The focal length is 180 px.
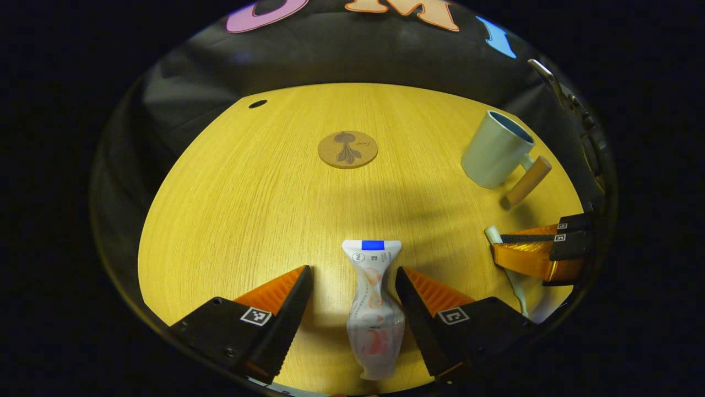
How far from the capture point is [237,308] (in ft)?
0.210

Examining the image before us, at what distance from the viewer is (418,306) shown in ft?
0.285

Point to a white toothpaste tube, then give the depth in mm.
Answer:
(375,309), 99 mm

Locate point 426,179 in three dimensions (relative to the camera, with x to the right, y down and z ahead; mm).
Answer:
(91, -33, 202)

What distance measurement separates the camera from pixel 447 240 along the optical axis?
0.158 m

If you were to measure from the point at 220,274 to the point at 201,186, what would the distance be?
6.39 inches

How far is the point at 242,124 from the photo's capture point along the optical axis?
0.291m

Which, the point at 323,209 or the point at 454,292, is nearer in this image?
the point at 454,292

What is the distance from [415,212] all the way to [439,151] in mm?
127

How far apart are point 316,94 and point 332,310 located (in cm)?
48.5

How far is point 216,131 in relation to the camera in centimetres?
28.5

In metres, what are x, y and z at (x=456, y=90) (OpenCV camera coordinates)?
(0.350, -0.426, 0.395)

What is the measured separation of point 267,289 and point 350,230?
9.7cm

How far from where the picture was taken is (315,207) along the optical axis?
18.3 cm

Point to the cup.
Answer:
[495,148]

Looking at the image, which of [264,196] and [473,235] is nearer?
[473,235]

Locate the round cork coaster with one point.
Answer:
[347, 148]

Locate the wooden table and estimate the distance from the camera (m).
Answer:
[248,209], 0.180 m

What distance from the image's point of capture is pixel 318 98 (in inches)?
13.38

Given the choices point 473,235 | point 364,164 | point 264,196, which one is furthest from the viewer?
point 364,164

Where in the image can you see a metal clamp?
[546, 73]

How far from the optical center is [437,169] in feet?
0.693
